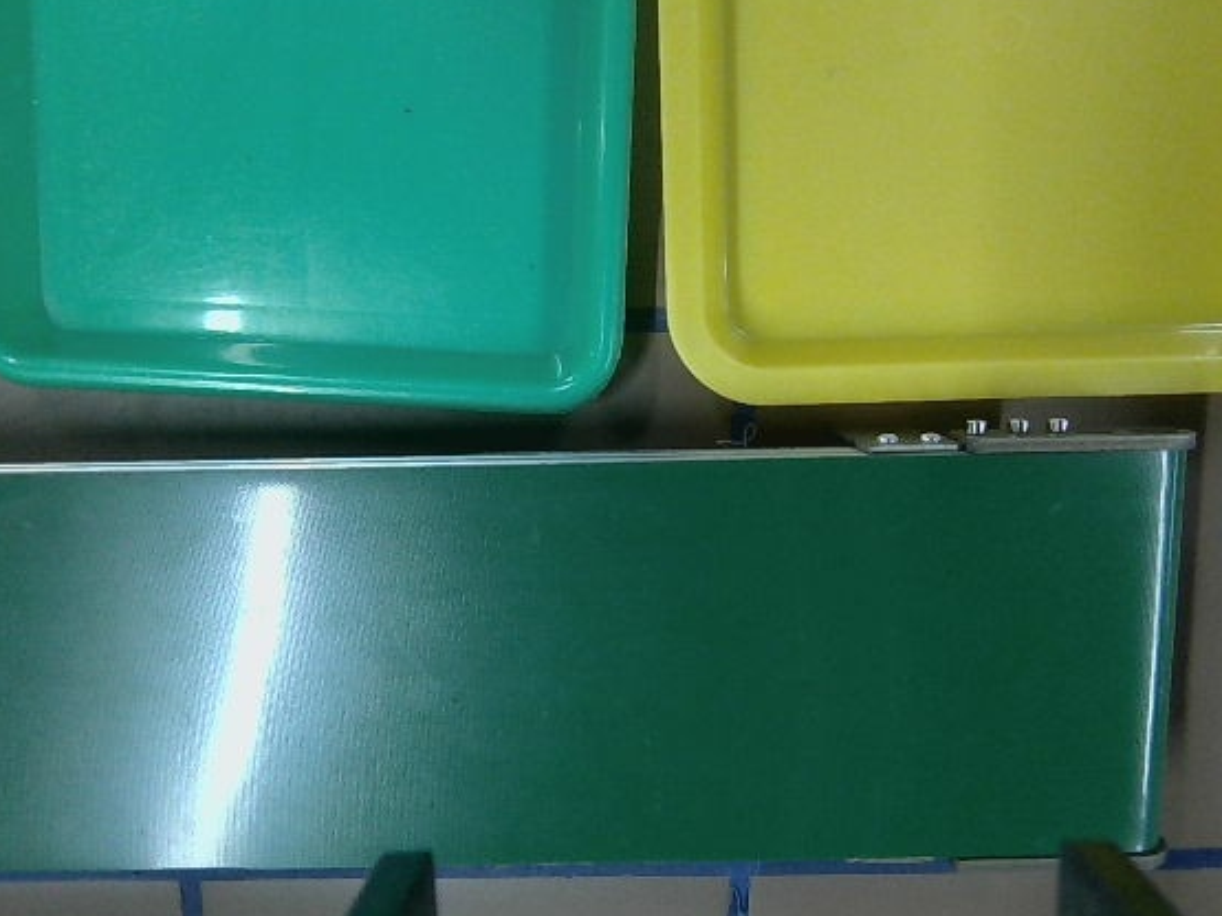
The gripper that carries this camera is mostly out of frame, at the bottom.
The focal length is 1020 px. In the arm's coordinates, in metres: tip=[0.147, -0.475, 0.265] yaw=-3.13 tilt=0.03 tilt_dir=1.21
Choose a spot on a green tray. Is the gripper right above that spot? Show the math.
Green tray: at (335, 181)
Going straight down, the gripper lands at: (708, 596)
Offset right in the image ≈ -0.140 m
Offset up in the image ≈ 0.155 m
Image right, in the arm's axes = (cos(yaw), sin(yaw)) = (cos(-3.13), sin(-3.13)) = (-1.000, -0.012)
Image up, in the arm's axes = (-sin(yaw), cos(yaw)) = (0.012, -1.000)
Move = offset right · image right + offset up · image up = -0.140 · (-1.000, -0.012) + 0.155 · (0.012, -1.000) = (0.142, -0.153) m
New position = tip + move = (0.147, -0.475) + (0.142, -0.153) = (0.289, -0.628) m
Length of the move = √(0.142² + (-0.153)²) = 0.209 m
Lined up (within 0.02 m)? 0.209 ≥ 0.02, so no
